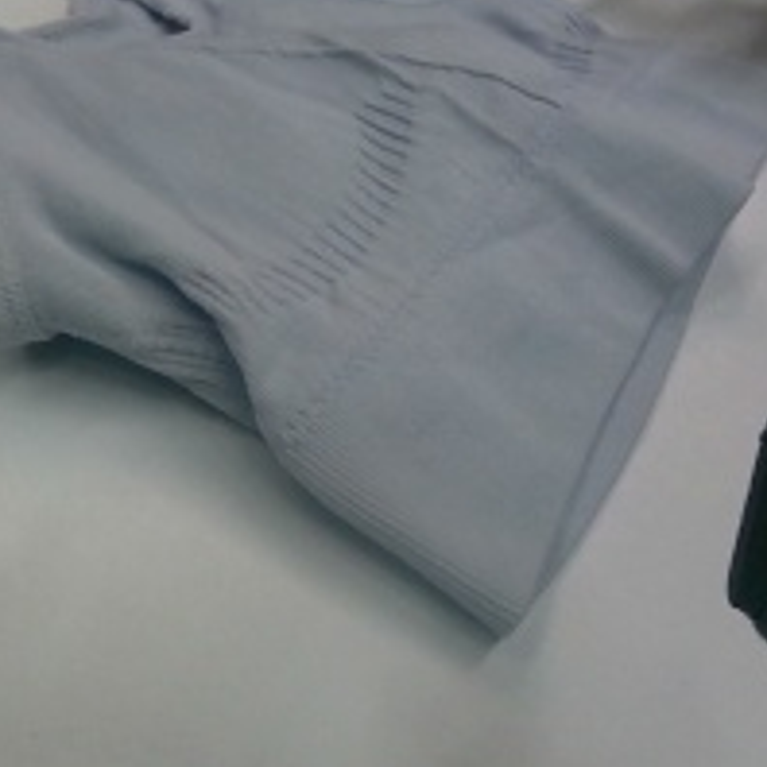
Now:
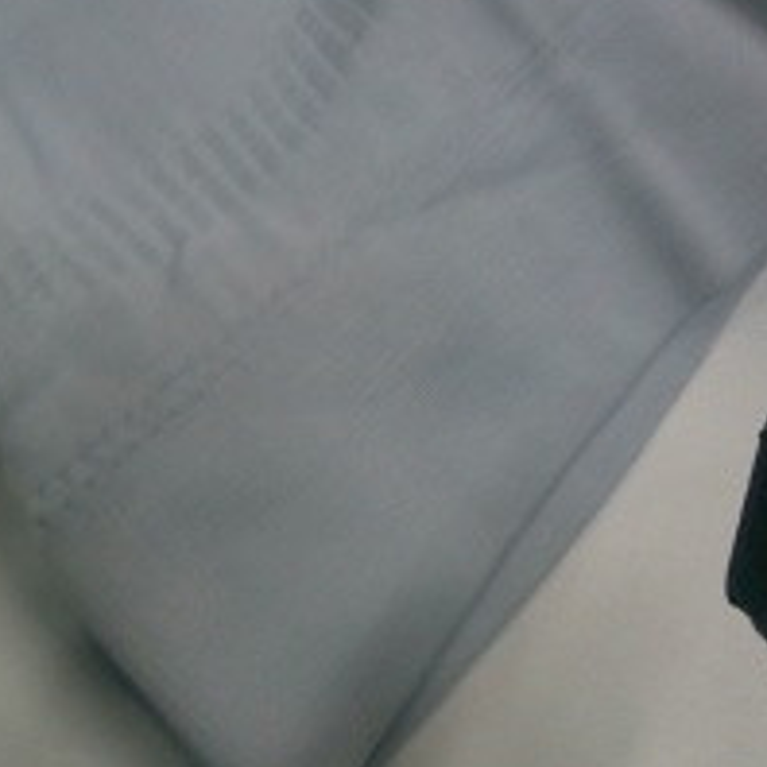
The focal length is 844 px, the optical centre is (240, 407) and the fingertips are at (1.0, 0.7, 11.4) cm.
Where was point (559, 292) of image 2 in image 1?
[572, 294]
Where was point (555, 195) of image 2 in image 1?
[554, 237]
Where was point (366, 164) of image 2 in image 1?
[431, 229]
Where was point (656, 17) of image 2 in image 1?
[586, 125]
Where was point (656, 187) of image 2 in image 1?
[617, 223]
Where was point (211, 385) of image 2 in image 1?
[378, 354]
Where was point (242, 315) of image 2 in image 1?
[383, 316]
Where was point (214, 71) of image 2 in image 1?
[320, 185]
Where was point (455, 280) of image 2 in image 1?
[502, 291]
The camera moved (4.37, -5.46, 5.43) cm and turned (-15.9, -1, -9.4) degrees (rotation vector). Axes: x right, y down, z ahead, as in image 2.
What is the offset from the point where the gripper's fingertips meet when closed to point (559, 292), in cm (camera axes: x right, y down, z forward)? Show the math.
Match in image 1: (572, 294)
Lens distortion: small
Corrected for the turn = (572, 294) rotated by (15.9, 1, 9.4) degrees = (649, 103)
Disparity in y = 103 − 292 = -189 px
Pixels from centre = 103 − 407 = -304 px
Depth = (focal length × move down − pixels from centre × move ahead) ÷ disparity = (844 × (-5.46) − (-304) × 5.43) ÷ (-189) = (-4608.24 − (-1650.72)) ÷ (-189) = -2957.52 ÷ (-189) = 15.6 cm
Right of the camera = (x − centre x) × depth ÷ focal length = (559 − 240) × 15.6 ÷ 844 = 5.9 cm
Down from the camera = (y − centre y) × depth ÷ focal length = (292 − 407) × 15.6 ÷ 844 = -2.1 cm
Offset = (right, down, depth) − fingertips = (5.9, -2.1, 15.6) − (1.0, 0.7, 11.4) = (4.9, -2.8, 4.2) cm
Between the fingers? no
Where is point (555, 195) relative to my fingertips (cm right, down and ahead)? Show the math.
Match in image 1: (554, 237)
Lens distortion: small
Corrected for the turn = (554, 237) rotated by (15.9, 1, 9.4) degrees = (648, 34)
Disparity in y = 34 − 195 = -161 px
Pixels from centre = 34 − 407 = -373 px
Depth = (focal length × move down − pixels from centre × move ahead) ÷ disparity = (844 × (-5.46) − (-373) × 5.43) ÷ (-161) = (-4608.24 − (-2025.39)) ÷ (-161) = -2582.85 ÷ (-161) = 16.0 cm
Right of the camera = (x − centre x) × depth ÷ focal length = (555 − 240) × 16.0 ÷ 844 = 6.0 cm
Down from the camera = (y − centre y) × depth ÷ focal length = (195 − 407) × 16.0 ÷ 844 = -4.0 cm
Offset = (right, down, depth) − fingertips = (6.0, -4.0, 16.0) − (1.0, 0.7, 11.4) = (5.0, -4.7, 4.6) cm
Between the fingers? no
